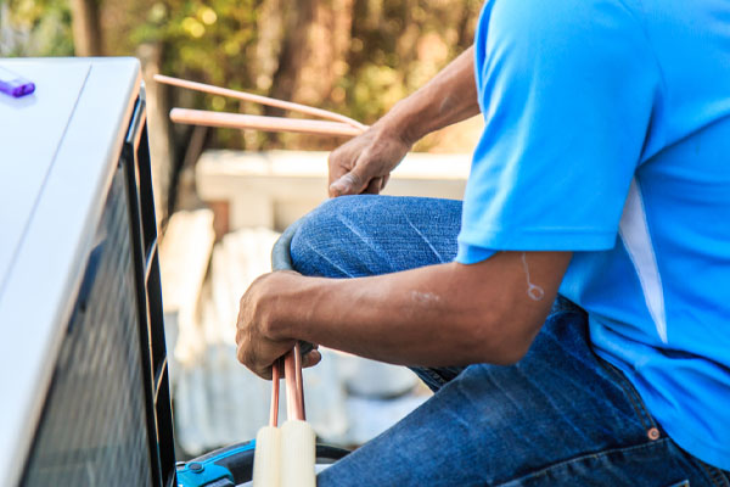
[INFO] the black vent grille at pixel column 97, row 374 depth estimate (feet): 3.9
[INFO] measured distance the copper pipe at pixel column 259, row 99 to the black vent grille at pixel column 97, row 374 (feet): 2.5
